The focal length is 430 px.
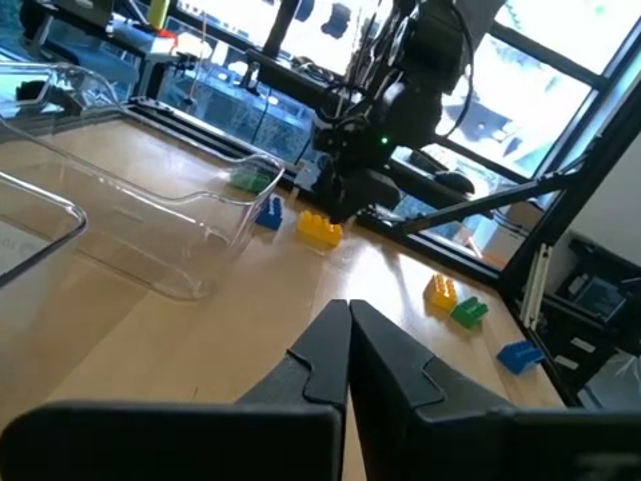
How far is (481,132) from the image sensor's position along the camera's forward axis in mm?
3425

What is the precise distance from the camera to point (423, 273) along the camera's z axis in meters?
0.699

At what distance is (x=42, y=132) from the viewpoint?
1.692 ft

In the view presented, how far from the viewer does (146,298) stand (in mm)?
365

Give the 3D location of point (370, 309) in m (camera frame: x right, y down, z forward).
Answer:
(0.011, 0.016, 0.099)

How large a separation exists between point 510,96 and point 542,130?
0.368 metres

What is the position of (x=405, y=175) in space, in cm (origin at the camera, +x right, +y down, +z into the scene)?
(21.7, -16.6, 111.7)

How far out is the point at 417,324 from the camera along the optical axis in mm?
539

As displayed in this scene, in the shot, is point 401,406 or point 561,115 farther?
point 561,115

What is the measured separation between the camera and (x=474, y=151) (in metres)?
3.480

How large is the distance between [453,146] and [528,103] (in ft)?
2.020

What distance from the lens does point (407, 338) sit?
0.082 metres

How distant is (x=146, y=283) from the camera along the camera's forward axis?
0.382 metres

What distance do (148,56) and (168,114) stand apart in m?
1.319

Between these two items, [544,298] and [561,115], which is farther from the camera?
[561,115]

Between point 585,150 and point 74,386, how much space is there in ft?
2.507

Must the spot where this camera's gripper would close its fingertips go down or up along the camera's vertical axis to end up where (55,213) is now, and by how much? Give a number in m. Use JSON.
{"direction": "up", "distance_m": 0.035}

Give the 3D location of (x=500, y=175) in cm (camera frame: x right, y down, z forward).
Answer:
(144.7, -52.2, 352.1)

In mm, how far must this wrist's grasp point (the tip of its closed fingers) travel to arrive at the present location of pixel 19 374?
243

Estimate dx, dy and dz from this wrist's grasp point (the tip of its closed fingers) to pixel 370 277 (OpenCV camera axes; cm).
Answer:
(6.1, 3.0, 48.4)

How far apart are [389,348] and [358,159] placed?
1.698 ft

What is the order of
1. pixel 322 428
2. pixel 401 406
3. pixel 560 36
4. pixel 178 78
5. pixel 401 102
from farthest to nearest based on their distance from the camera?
pixel 560 36 > pixel 178 78 > pixel 401 102 > pixel 401 406 > pixel 322 428

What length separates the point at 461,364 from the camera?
504mm

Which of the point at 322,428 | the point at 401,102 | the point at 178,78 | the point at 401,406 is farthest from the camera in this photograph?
the point at 178,78

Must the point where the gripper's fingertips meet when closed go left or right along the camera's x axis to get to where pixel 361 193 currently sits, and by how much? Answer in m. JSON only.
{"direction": "right", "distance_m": 0.046}

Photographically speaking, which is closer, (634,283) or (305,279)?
(305,279)

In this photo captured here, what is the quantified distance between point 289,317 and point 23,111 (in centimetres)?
38.8
